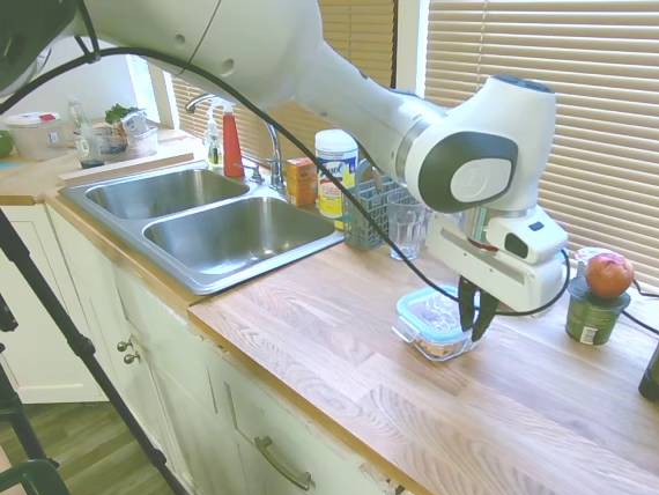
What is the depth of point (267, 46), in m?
0.30
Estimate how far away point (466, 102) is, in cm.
44.6
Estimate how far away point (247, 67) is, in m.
0.30
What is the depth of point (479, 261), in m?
0.58
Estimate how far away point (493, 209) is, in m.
0.50
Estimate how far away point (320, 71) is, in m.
0.42
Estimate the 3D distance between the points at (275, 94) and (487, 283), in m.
0.36
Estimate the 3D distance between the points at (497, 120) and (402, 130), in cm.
9.3
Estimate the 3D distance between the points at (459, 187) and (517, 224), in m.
0.11
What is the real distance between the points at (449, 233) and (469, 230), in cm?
7.5
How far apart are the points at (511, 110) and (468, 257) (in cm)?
20.4
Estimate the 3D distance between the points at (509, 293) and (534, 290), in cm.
4.2
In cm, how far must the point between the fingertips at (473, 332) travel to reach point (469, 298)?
6.2
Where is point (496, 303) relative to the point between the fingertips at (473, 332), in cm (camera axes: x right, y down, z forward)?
2.0, -4.5, -4.9
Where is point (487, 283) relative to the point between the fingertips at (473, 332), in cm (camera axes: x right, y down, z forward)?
-0.1, -7.2, -8.2
